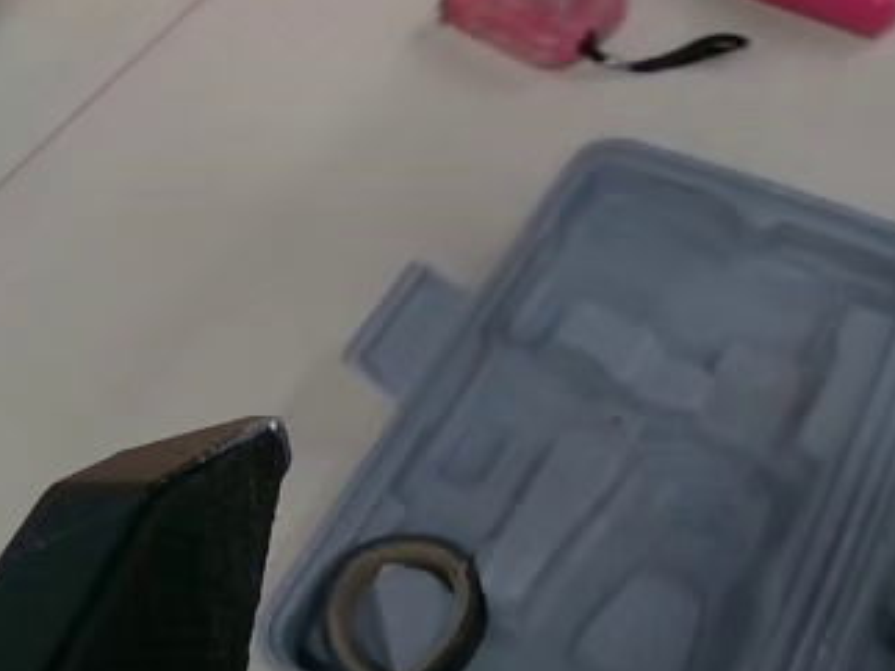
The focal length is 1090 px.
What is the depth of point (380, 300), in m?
0.315
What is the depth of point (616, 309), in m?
0.333
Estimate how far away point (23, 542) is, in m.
0.070
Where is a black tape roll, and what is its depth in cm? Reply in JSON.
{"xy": [439, 558], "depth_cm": 28.5}
